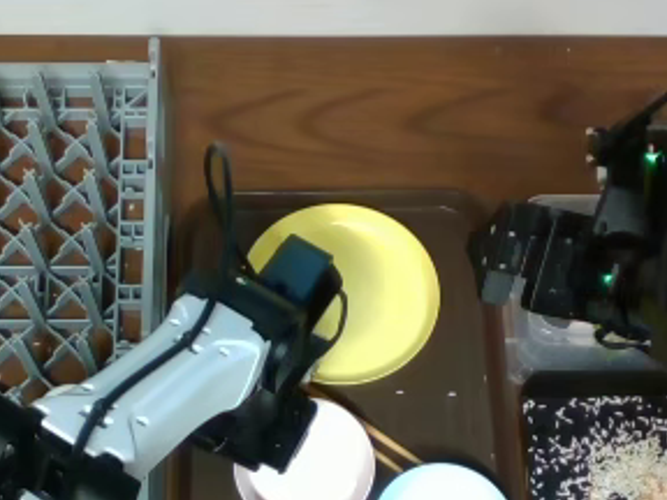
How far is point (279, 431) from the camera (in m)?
0.828
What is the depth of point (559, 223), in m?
0.667
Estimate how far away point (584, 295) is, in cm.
66.9
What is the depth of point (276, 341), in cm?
65.8
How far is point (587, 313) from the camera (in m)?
0.682
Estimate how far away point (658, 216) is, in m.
0.588
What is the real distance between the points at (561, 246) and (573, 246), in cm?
0.9
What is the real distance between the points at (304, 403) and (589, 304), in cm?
24.6
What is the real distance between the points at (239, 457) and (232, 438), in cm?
2.8
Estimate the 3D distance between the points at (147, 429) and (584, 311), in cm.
31.4
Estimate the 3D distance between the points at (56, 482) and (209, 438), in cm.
32.4
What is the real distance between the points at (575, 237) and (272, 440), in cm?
27.7
